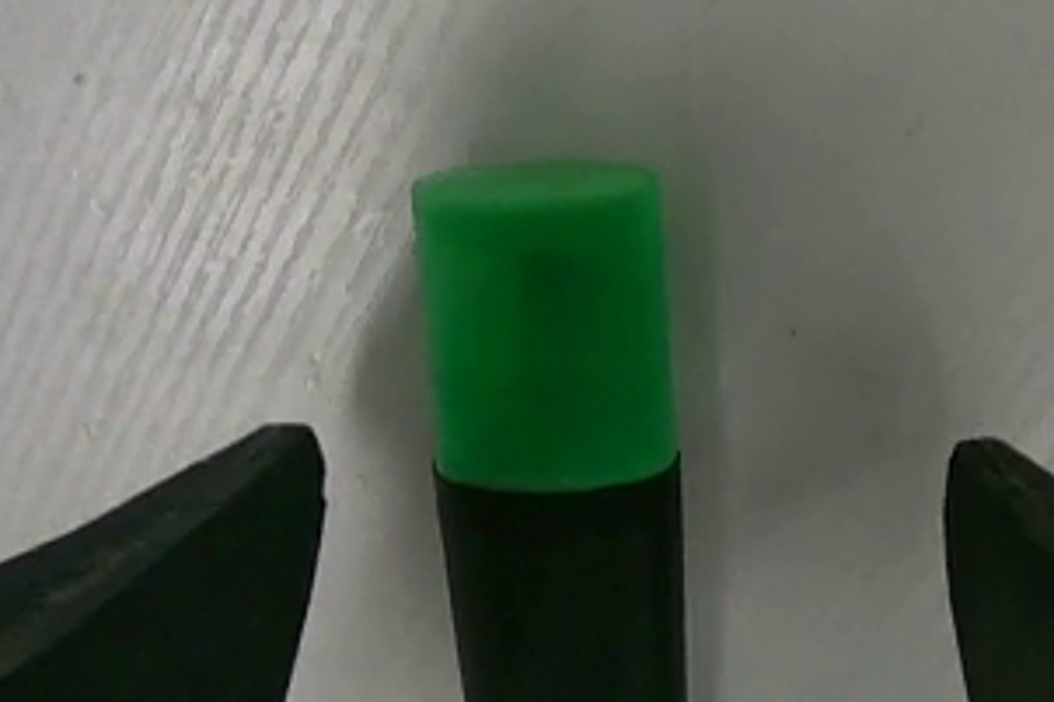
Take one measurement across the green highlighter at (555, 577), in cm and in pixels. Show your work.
Real size ≈ 2.5 cm
Edges: (451, 586), (681, 567)
Apparent size = √((681 − 451)² + (586 − 567)²) = 231 px
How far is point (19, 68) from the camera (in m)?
0.146
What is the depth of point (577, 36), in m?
0.142
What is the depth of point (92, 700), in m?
0.095
